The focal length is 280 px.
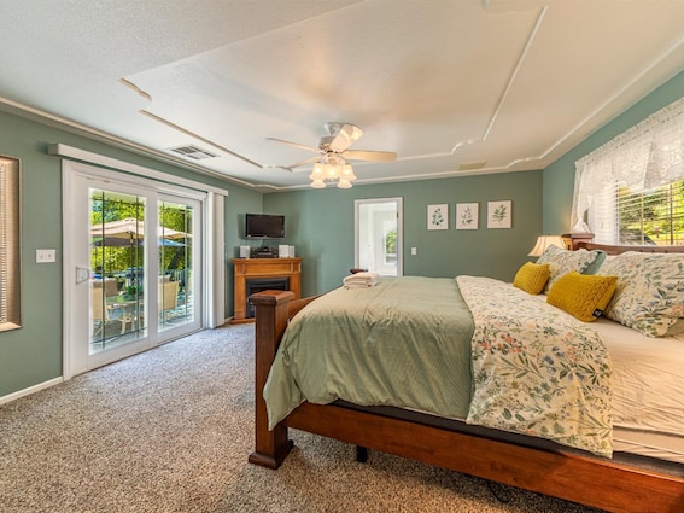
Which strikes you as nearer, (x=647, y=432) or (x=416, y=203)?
(x=647, y=432)

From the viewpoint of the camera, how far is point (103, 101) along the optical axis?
2.10 metres

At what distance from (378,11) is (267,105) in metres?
1.17

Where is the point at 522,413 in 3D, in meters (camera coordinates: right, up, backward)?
(0.74, -0.65, -1.17)

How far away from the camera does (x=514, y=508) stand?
134 centimetres

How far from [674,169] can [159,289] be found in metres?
4.86

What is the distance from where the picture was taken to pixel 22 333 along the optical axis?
2245mm

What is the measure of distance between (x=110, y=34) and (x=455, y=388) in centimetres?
248

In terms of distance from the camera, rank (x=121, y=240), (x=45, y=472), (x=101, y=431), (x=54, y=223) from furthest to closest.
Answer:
(x=121, y=240), (x=54, y=223), (x=101, y=431), (x=45, y=472)

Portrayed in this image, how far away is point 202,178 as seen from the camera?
4.02 meters

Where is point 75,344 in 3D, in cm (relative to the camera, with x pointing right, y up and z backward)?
(-256, -84, -260)

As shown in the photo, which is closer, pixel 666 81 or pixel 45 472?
pixel 45 472

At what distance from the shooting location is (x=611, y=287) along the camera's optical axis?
4.86ft

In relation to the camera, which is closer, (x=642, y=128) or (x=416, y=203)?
(x=642, y=128)

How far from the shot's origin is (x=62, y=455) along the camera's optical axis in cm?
159

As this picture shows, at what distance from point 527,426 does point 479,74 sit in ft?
6.73

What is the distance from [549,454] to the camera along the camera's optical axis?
1217mm

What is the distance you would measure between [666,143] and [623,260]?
951 mm

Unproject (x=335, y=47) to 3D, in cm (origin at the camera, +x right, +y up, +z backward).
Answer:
(-4, 120, -161)

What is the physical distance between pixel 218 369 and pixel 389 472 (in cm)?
191

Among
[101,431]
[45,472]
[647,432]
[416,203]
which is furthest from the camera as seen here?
[416,203]

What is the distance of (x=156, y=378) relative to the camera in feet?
8.35

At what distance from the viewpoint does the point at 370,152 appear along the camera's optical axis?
2.54 metres
